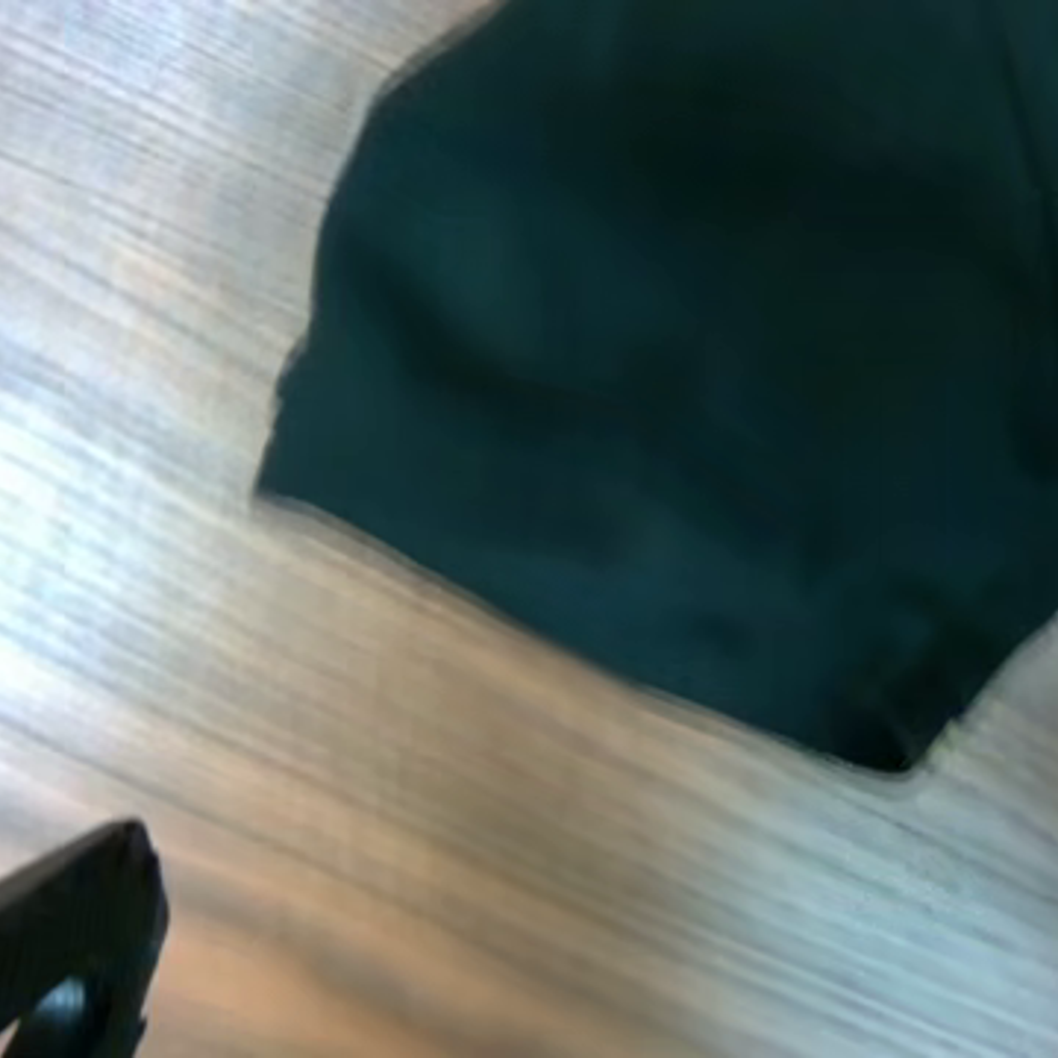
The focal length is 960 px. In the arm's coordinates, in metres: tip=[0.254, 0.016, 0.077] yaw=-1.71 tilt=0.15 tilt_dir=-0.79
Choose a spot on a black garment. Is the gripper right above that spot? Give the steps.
Black garment: pixel (874, 312)
Where the gripper would land: (582, 554)
Error right in the image ~ 0.052 m
Error up in the image ~ 0.045 m
Image right, in the arm's axes = (cos(yaw), sin(yaw)) = (cos(-1.71), sin(-1.71)) = (-0.139, -0.990)
Image up, in the arm's axes = (-sin(yaw), cos(yaw)) = (0.990, -0.139)
Move = error right * image right + error up * image up = 0.052 * (-0.139, -0.990) + 0.045 * (0.990, -0.139) = (0.037, -0.058) m
Goal = tip + move = (0.254, 0.016) + (0.037, -0.058) = (0.291, -0.042) m
Length of the move = sqrt(0.037**2 + (-0.058)**2) = 0.069 m
Lined up (within 0.02 m)? 0.069 >= 0.02, so no
